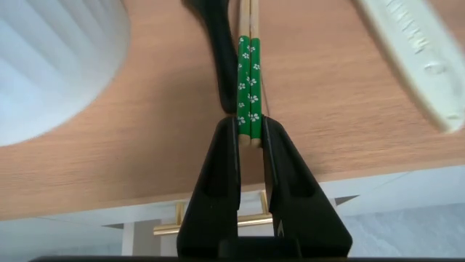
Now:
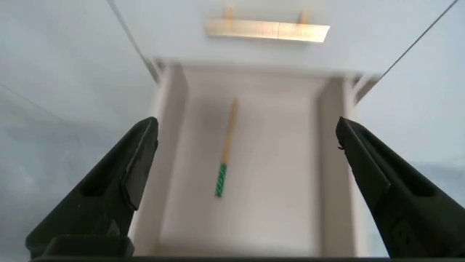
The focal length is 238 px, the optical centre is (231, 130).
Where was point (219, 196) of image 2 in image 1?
out of view
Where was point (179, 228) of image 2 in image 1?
out of view
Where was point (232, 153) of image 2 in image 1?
out of view
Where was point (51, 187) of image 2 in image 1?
out of view
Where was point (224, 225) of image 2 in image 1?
out of view
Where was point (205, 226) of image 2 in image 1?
out of view
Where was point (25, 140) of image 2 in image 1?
out of view
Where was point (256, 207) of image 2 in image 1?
out of view
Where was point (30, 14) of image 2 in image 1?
out of view
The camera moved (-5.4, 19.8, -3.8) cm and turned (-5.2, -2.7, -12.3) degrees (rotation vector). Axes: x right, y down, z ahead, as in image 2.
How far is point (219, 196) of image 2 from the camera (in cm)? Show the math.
In image 1: out of view, so can't triangulate
Depth ≈ 52.5 cm
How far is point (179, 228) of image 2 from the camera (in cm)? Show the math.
In image 1: out of view, so can't triangulate
Depth ≈ 50.5 cm
